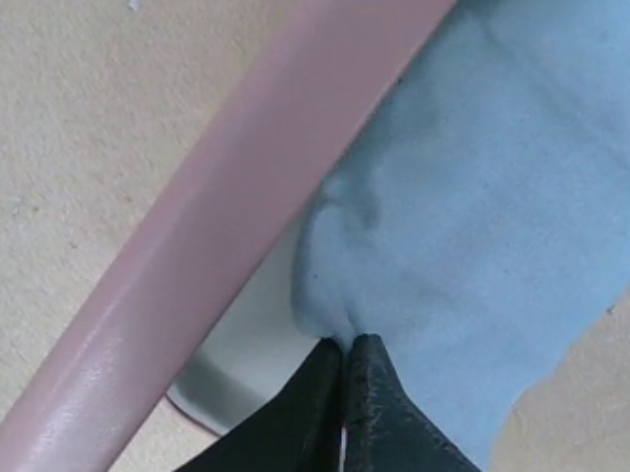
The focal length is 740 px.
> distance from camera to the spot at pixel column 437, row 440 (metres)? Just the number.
0.091
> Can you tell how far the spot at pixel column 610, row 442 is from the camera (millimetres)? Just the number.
192
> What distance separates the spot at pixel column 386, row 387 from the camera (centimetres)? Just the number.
11.1
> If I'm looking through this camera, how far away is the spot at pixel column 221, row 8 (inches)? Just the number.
6.5
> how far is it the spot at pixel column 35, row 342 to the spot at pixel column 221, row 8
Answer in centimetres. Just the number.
9.0
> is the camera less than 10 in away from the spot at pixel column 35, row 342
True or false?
true
